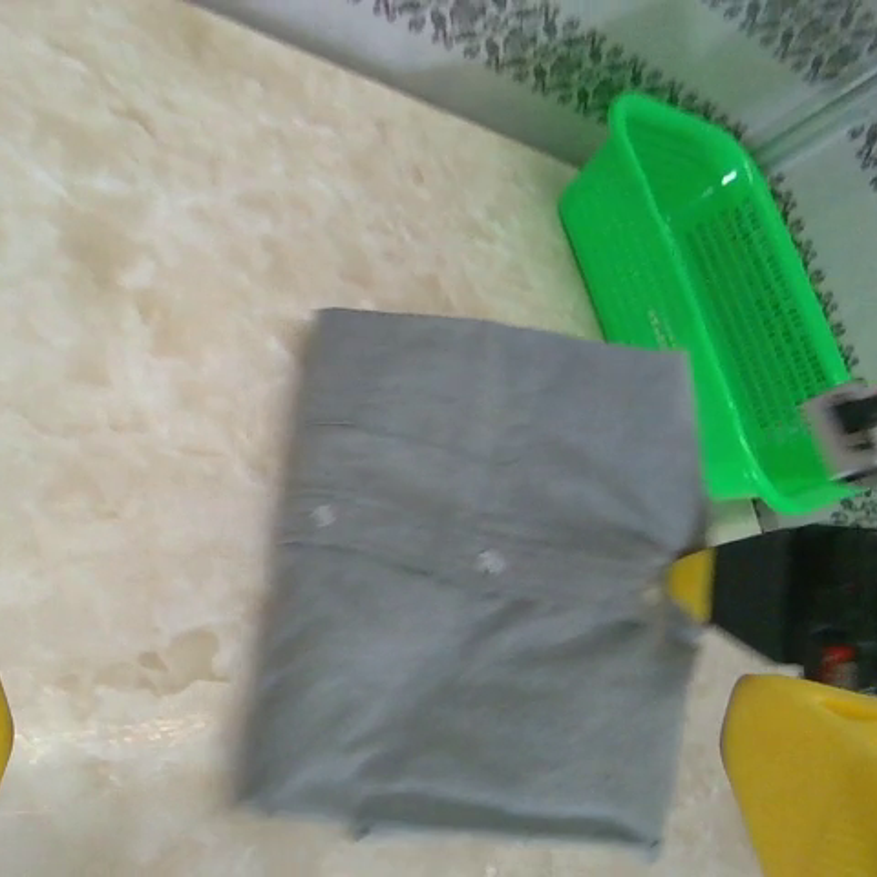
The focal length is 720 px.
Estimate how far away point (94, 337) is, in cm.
36.2
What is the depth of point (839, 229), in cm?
71.0
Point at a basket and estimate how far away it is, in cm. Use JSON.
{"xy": [720, 293], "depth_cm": 72.9}
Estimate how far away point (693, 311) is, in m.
0.520
